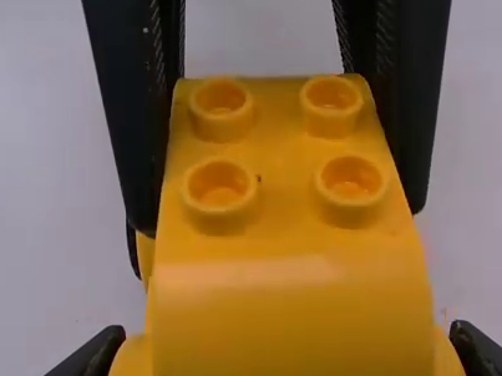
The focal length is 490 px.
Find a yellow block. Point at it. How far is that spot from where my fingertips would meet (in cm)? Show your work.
Where the fingertips would meet: at (290, 351), depth ≈ 9.5 cm
Yellow block: at (289, 309), depth ≈ 5.7 cm
Forward = object depth - fingertip depth = 5.7 - 9.5 = -3.8 cm
Right of the fingertips ≈ 0.0 cm
Down from the fingertips ≈ -1.9 cm
Distance = √(forward² + right² + down²) = √((-3.8)² + 0.0² + (-1.9)²) = 4.2 cm
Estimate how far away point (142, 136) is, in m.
0.066
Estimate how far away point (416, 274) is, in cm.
6.0
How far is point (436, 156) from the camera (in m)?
0.153
